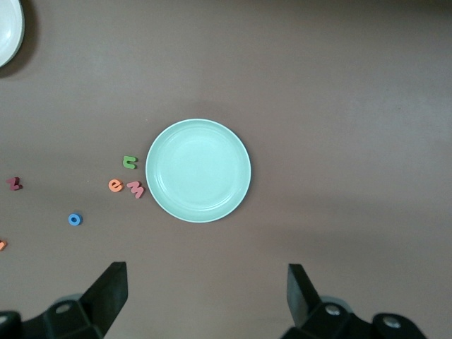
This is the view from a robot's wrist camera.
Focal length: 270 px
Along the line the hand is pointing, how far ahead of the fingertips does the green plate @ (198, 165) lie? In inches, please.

14.7

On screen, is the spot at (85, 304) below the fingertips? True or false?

true

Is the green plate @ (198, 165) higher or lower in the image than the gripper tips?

higher

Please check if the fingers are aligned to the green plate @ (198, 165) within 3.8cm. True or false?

false

